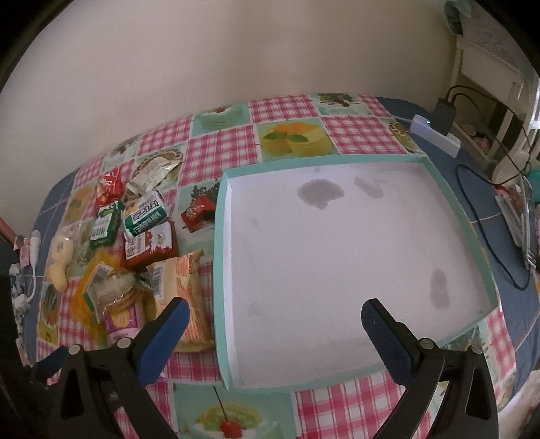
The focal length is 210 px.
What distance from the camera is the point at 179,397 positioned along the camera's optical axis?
140mm

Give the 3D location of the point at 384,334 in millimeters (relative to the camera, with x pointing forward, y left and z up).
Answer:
(73, -48, -42)

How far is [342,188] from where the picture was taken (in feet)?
0.79

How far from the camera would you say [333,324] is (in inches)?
6.55

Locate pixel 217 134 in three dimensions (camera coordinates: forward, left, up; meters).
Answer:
(0.326, 0.099, 0.183)

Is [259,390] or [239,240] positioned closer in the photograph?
[259,390]

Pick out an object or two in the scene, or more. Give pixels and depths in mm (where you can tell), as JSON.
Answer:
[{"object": "black charger", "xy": [439, 128]}, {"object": "shallow teal-rimmed box", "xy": [219, 270], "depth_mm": 177}]

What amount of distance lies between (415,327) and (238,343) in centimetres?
16.8

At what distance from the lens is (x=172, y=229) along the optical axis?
0.22 m

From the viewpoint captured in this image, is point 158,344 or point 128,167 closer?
point 158,344

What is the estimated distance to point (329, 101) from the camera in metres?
0.35

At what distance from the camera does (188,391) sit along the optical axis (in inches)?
5.66

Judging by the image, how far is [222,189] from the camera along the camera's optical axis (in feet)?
0.73

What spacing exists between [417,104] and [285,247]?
0.59 meters

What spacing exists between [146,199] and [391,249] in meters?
0.30

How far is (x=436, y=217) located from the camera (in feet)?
0.68

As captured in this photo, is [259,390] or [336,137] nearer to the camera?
[259,390]

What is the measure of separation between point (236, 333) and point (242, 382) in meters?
0.05
